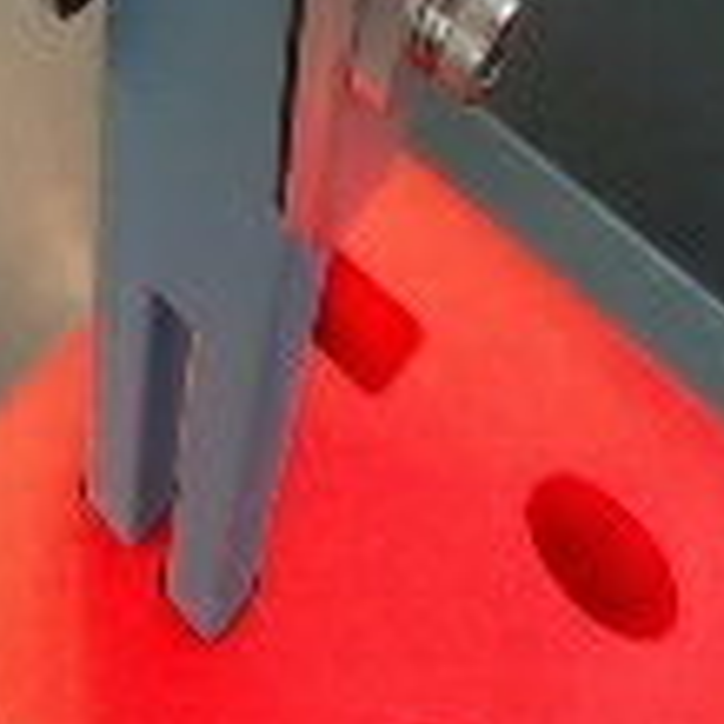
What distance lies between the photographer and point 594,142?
14.92 inches

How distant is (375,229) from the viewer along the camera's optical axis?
0.957 feet

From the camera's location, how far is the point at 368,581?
244mm

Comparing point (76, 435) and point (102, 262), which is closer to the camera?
point (102, 262)

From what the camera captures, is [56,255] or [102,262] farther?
[56,255]

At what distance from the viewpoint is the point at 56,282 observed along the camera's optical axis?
32.2 cm

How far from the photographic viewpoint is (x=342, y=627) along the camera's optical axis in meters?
0.24

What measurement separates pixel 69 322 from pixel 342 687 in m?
0.14

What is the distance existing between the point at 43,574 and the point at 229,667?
4.4 cm

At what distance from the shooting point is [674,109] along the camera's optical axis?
362 millimetres

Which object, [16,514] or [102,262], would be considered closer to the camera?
[102,262]

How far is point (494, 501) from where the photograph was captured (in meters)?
0.26

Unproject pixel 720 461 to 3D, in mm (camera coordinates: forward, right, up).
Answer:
(280, 87, -18)

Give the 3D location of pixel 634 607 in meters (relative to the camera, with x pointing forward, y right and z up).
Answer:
(0.274, 0.065, -0.045)

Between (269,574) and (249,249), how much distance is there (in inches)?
3.84

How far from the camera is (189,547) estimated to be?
21.0 centimetres

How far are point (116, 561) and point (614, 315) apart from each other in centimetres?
19.5

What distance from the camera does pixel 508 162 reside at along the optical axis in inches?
15.17

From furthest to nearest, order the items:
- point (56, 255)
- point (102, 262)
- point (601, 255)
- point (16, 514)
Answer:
point (601, 255), point (56, 255), point (16, 514), point (102, 262)

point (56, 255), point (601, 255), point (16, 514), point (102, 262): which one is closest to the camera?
point (102, 262)

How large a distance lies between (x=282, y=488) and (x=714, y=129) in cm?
18.7

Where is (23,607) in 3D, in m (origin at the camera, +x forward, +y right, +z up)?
(0.221, -0.074, -0.041)
